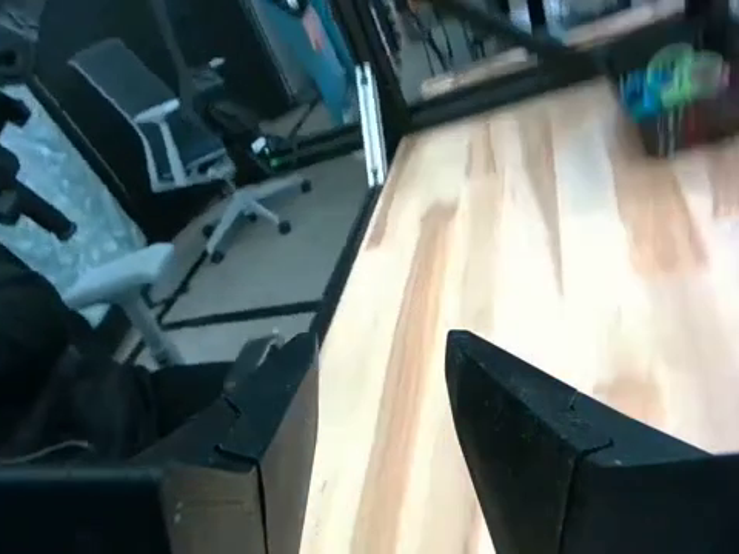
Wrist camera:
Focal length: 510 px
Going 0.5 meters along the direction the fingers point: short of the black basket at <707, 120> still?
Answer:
Nope.
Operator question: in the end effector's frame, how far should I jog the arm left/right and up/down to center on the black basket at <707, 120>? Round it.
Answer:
Right: 0.26 meters; up: 0.03 meters.
